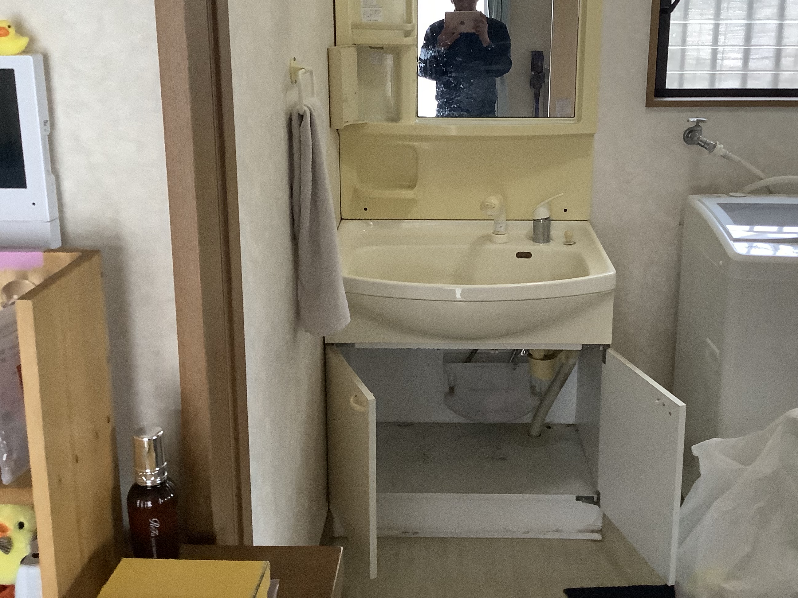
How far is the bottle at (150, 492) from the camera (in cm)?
137.1
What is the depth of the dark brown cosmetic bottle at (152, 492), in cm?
137.1
